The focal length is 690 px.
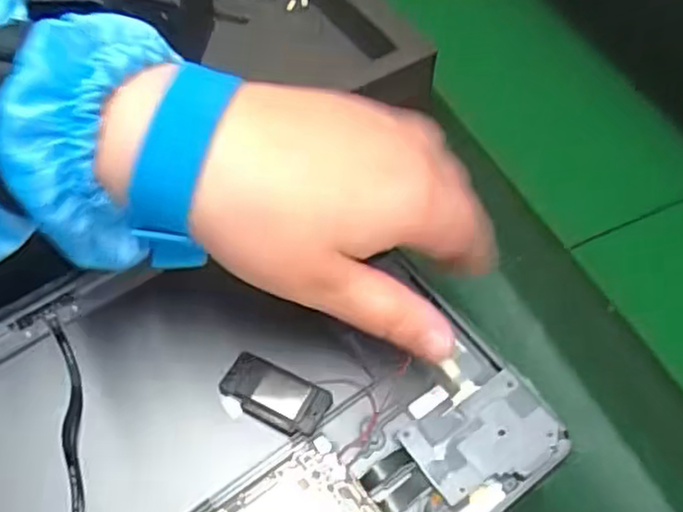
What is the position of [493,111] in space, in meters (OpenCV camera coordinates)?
(0.107, -0.102, 0.480)

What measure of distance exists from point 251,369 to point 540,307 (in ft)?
0.509

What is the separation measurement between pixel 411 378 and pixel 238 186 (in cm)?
10.1

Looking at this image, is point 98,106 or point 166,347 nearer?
point 98,106

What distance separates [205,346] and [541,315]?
0.547 ft

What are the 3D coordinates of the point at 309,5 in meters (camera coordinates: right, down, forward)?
(-0.020, -0.159, 0.434)

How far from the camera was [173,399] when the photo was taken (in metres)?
0.257

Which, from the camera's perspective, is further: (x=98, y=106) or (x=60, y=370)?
(x=60, y=370)

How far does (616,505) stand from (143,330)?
205 mm

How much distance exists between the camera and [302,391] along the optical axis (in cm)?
25.2

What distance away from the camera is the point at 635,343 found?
1.068 feet

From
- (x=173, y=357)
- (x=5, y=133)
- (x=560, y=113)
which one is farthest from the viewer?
(x=560, y=113)

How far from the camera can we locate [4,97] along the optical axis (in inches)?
7.63

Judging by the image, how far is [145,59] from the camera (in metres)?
0.214

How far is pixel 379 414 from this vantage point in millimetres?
250

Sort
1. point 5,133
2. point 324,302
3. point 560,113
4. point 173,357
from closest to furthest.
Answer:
point 5,133 → point 324,302 → point 173,357 → point 560,113

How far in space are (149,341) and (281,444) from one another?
0.068 m

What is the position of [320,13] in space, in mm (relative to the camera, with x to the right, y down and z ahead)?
(-13, -152, 430)

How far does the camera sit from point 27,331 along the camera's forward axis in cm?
26.8

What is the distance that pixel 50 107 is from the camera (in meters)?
0.198

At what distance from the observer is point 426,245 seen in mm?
231

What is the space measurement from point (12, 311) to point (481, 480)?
187 mm

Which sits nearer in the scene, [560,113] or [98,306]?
[98,306]
